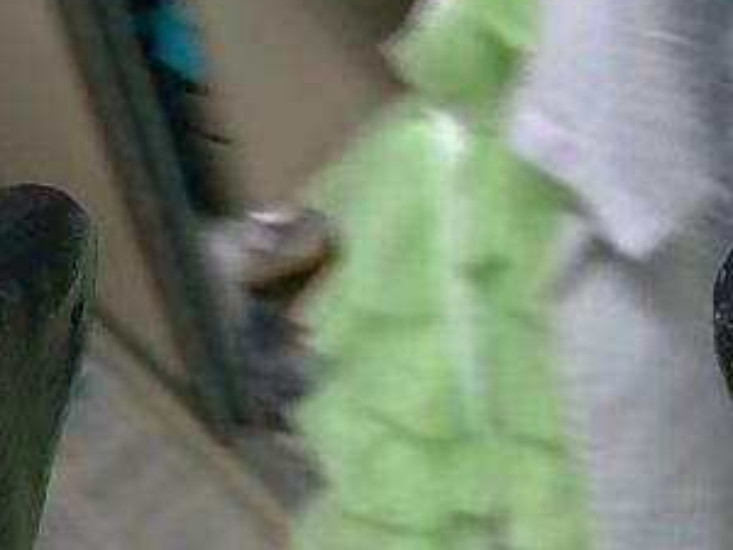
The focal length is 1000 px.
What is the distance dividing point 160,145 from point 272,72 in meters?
0.137

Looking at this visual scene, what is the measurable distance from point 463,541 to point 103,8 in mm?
557

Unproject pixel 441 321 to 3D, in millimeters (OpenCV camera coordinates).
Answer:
(48, 30, 656)

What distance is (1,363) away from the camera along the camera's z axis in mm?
73

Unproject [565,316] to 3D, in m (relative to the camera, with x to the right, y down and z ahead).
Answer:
(0.098, 0.020, 0.499)

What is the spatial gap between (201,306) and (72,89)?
0.268 metres

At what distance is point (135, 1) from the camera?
2.950 ft

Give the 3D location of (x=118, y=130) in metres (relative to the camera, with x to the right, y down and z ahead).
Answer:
(-0.240, -0.139, 0.946)

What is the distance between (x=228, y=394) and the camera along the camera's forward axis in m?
1.129

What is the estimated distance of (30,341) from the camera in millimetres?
79

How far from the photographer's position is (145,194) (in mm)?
982

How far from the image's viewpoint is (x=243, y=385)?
1.119 metres

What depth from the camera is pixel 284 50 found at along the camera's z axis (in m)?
0.912

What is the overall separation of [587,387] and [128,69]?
23.21 inches

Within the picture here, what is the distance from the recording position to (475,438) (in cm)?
67.4

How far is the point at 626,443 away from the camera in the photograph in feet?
1.692

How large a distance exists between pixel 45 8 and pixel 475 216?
0.512 m
